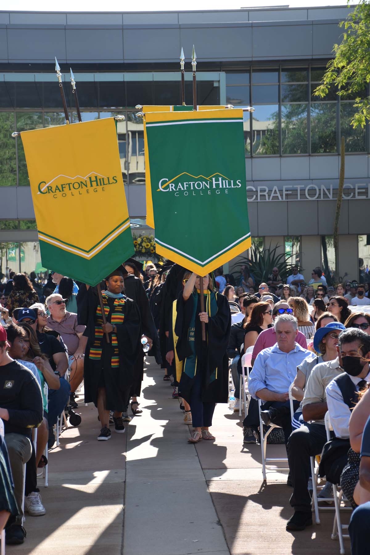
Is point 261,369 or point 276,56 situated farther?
point 276,56

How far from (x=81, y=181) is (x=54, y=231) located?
24.9 inches

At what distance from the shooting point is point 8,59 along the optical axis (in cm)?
2650

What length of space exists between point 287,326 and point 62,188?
9.44ft

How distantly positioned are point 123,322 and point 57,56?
21.2 m

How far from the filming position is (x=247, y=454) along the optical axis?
7.20 meters

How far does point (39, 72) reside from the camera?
1091 inches

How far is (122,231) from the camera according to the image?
775 centimetres

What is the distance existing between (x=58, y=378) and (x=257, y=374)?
1883 mm

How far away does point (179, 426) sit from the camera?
8.61 meters

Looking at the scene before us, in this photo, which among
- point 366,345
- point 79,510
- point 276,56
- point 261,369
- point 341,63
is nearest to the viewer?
point 366,345

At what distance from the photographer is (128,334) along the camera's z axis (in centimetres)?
827

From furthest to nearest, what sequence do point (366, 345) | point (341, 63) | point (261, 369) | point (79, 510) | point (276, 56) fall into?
point (276, 56), point (341, 63), point (261, 369), point (79, 510), point (366, 345)

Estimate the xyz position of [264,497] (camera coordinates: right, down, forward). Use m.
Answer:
(0.66, 1.84, 5.80)

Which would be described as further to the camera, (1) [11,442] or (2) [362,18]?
(2) [362,18]

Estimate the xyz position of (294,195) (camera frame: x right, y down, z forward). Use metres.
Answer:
(4.55, -3.39, 28.80)

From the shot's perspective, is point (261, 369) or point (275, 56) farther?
point (275, 56)

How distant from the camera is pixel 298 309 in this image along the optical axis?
944cm

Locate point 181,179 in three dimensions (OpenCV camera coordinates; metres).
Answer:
(-0.04, -1.04, 7.42)

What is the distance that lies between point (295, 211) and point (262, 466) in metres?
23.2

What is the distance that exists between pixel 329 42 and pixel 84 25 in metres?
9.70

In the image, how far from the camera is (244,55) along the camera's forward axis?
27.6 metres

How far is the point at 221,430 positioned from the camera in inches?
332
